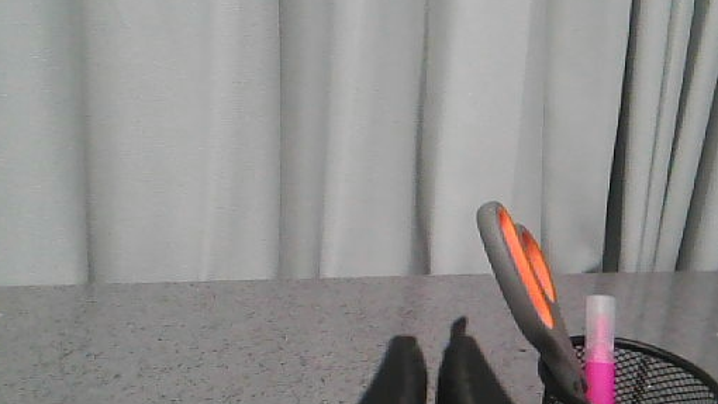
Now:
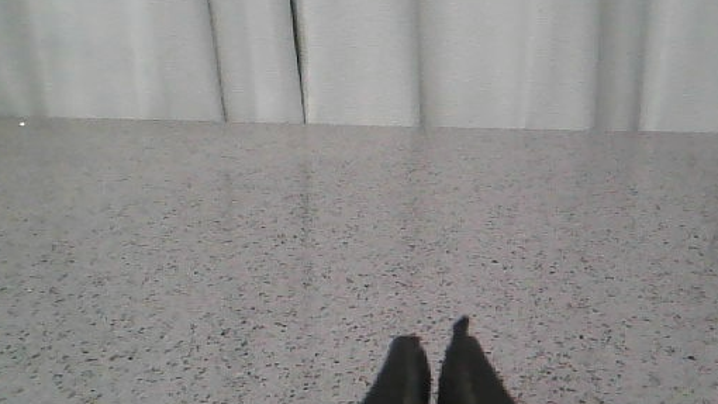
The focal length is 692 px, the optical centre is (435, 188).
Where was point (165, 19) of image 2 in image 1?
out of view
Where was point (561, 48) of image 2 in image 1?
[240, 203]
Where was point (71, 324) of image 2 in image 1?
out of view
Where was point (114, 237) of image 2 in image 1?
out of view
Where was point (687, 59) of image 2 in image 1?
[360, 211]
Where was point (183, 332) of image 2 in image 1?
out of view
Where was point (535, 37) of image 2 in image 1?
[214, 193]
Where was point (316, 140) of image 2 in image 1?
out of view
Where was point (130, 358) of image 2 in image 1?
out of view
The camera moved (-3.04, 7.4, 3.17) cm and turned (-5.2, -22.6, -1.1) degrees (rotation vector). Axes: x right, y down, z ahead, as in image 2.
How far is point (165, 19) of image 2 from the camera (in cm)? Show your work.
Same point in image 1: out of view, so can't triangulate
Depth ≈ 58.6 cm
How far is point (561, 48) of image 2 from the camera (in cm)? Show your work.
Same point in image 1: (240, 203)
Lens distortion: small
With the camera's turn undone = (240, 203) rotated by (5.2, 22.6, 1.1) degrees = (519, 139)
Shift in y = 139 − 48 = 91 px
Pixels from centre = 139 − 188 = -49 px
Depth = (focal length × move down − pixels from centre × move ahead) ÷ shift = (692 × 7.4 − (-49) × 3.17) ÷ 91 = (5120.8 − (-155.33)) ÷ 91 = 5276.13 ÷ 91 = 58.0 cm
